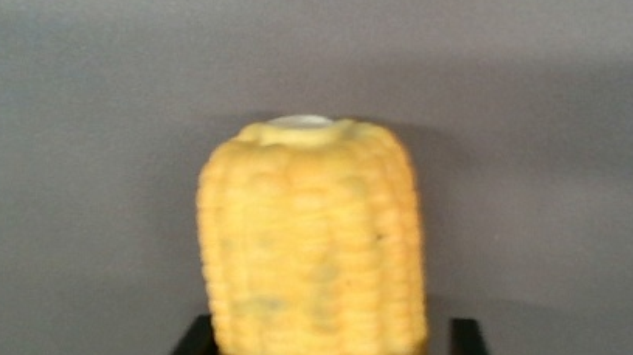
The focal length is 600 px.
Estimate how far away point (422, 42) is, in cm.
15.1
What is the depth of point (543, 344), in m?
0.168
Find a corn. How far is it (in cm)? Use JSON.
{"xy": [309, 228], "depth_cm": 11.6}
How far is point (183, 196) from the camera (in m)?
0.163
